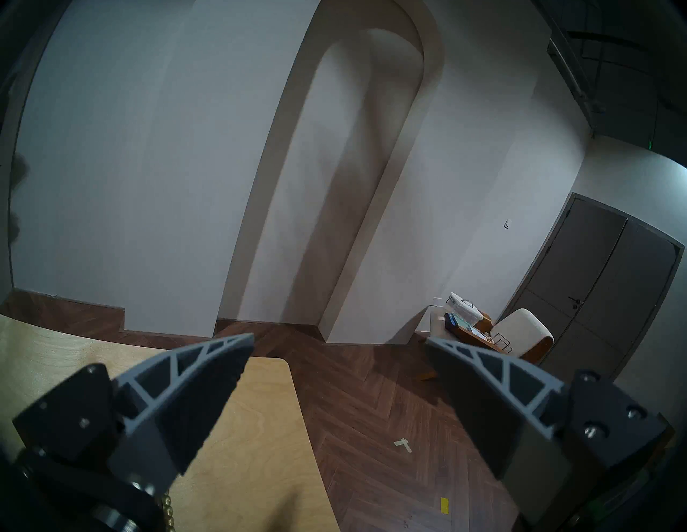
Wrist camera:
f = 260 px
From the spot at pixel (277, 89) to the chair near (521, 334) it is 2125 millimeters.
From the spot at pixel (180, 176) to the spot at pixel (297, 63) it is 816 millimeters.
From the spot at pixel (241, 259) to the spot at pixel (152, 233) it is 519 millimeters.
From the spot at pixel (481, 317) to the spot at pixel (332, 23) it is 2206 millimeters.
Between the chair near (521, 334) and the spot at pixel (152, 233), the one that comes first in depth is the spot at pixel (152, 233).
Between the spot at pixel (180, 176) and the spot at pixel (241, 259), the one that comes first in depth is the spot at pixel (180, 176).
